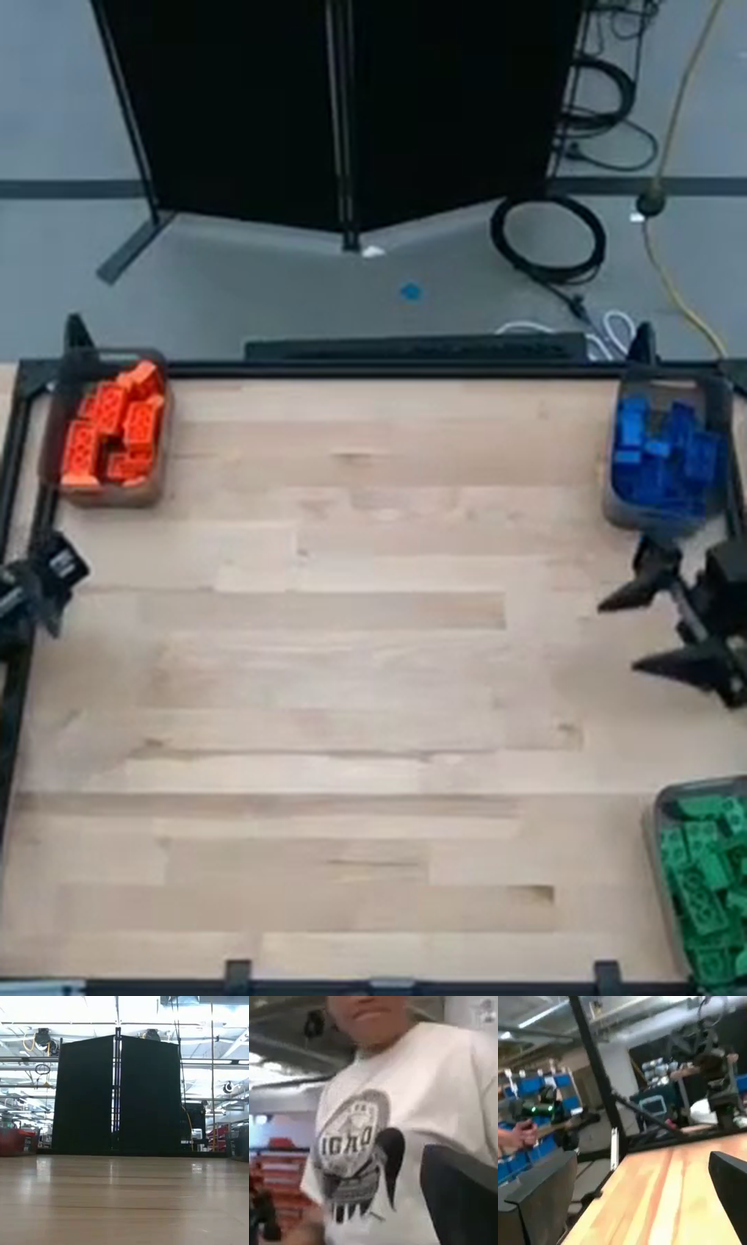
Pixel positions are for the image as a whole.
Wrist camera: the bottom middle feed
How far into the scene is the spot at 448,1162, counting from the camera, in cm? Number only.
10.1
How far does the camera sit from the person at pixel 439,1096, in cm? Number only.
72.5
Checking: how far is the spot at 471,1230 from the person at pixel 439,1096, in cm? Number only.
63.7
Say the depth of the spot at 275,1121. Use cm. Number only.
559.1
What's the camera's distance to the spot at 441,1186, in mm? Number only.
106
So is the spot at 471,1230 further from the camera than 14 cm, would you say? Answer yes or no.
No
